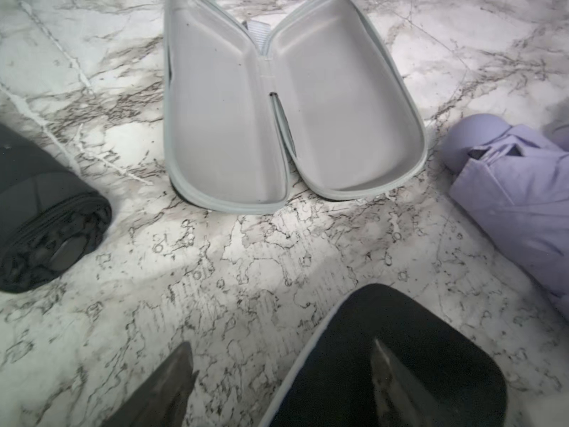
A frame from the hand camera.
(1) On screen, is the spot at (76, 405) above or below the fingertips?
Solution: below
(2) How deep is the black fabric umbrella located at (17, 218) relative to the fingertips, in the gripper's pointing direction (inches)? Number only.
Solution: 1.6
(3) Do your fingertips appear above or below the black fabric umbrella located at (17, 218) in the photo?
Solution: below
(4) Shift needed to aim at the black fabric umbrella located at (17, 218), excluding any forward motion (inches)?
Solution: left 4.9, up 1.4
